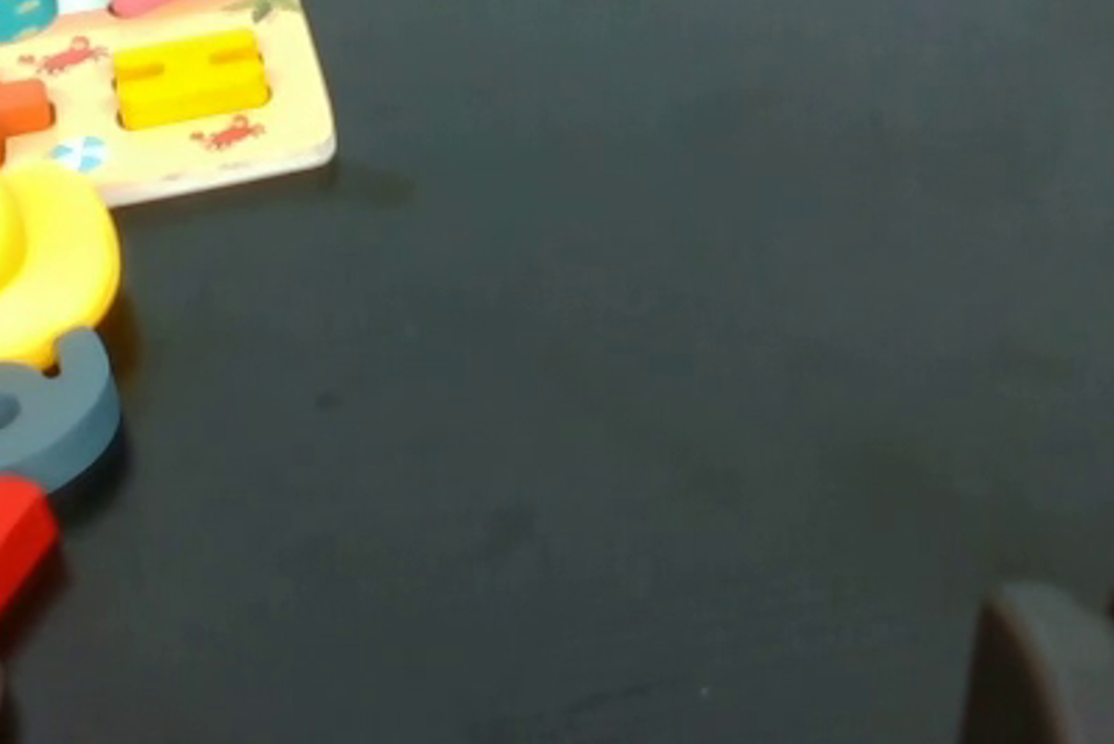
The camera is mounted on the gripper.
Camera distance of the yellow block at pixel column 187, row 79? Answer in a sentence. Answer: Along the camera's viewing axis, the yellow block at pixel column 187, row 79 is 370 mm out.
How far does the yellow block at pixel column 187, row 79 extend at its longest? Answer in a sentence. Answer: In real life, the yellow block at pixel column 187, row 79 is about 32 mm long.
